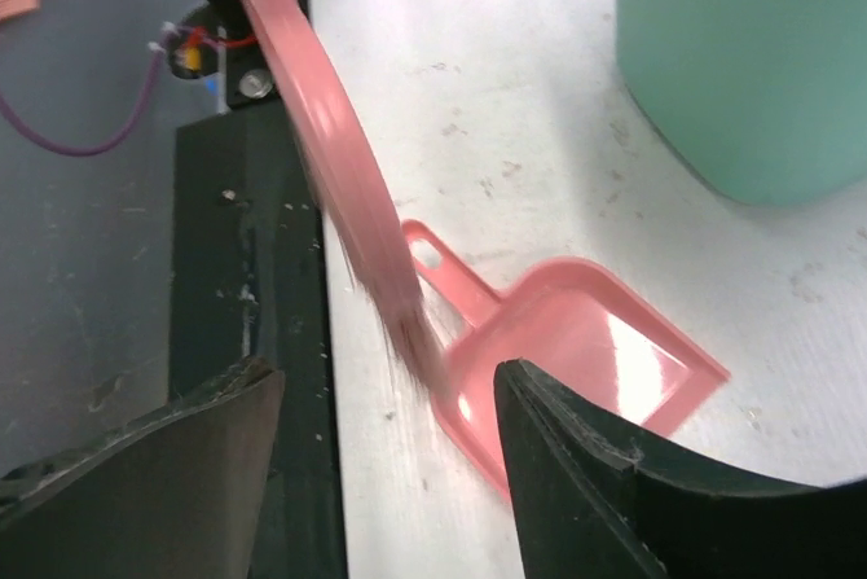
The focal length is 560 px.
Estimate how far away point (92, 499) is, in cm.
6.1
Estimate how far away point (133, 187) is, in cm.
51.0
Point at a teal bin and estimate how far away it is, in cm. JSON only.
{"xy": [786, 82], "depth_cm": 24.2}
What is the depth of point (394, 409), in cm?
37.9
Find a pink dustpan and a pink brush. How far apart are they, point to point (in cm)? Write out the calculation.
Pink dustpan: pixel (570, 321), depth ≈ 36.1 cm
Pink brush: pixel (340, 163), depth ≈ 11.9 cm
Gap across the image ≈ 13.0 cm
Depth gap = 36.1 - 11.9 = 24.2 cm
Straight-line distance = √(gap across the image² + depth gap²) = √(13.0² + 24.2²) = 27.5 cm
